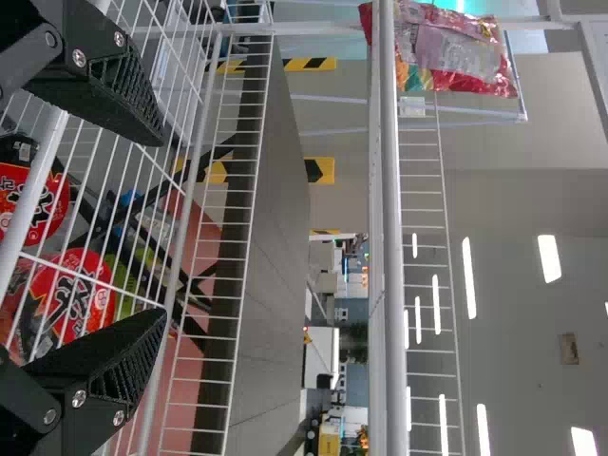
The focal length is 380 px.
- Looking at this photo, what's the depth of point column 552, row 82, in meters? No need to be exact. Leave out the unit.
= 1.71
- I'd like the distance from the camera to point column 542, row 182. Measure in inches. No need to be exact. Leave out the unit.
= 65
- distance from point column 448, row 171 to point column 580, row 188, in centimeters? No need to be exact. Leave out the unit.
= 63
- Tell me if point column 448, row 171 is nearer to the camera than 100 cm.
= No.
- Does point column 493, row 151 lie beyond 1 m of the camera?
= Yes.
